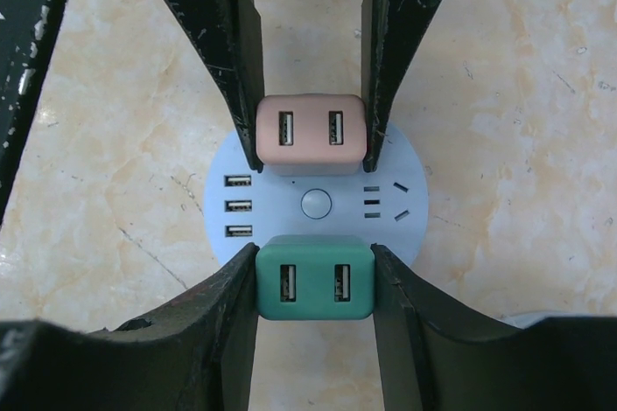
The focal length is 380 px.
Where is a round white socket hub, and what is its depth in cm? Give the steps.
Pixel: (261, 205)
Endpoints: (205, 194), (427, 194)
Apparent size = 427 - 205 = 222 px
Real size ≈ 10.6 cm
Depth = focal length × real size / apparent size = 380 × 10.6 / 222 = 18.1 cm
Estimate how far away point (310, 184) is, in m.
0.18
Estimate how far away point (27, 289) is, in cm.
20.2
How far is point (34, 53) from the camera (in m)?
0.21
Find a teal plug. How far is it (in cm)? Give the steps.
Pixel: (312, 268)
Endpoints: (256, 277), (373, 277)
Apparent size = 373 - 256 = 117 px
Real size ≈ 3.8 cm
Depth = focal length × real size / apparent size = 380 × 3.8 / 117 = 12.3 cm
